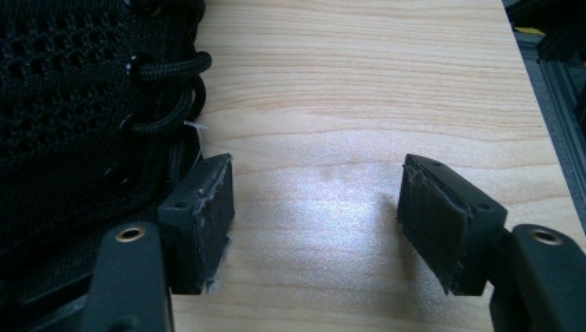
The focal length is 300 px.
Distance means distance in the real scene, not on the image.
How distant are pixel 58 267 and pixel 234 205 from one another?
58 mm

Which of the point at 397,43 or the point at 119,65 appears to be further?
the point at 397,43

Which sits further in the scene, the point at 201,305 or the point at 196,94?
the point at 196,94

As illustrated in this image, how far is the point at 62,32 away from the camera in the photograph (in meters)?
0.070

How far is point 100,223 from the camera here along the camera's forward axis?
10.1 cm

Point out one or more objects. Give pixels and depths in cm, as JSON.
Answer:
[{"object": "shoe", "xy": [83, 104], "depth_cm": 7.7}]

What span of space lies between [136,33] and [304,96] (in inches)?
2.97

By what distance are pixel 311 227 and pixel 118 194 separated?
67 millimetres

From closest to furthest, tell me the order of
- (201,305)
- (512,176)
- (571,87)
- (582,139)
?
(201,305) < (512,176) < (582,139) < (571,87)

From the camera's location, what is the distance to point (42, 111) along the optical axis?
0.071m

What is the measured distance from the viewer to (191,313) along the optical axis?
97 mm

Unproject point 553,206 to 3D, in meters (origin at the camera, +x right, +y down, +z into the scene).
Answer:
(0.098, 0.015, 0.111)

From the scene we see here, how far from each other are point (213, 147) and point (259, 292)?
61 millimetres

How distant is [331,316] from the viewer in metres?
0.096

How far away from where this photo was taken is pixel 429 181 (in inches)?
3.09

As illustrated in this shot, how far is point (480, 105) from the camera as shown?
0.135 m

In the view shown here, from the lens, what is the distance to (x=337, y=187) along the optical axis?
117mm

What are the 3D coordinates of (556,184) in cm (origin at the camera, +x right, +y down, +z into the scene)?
(10.2, 0.7, 11.6)
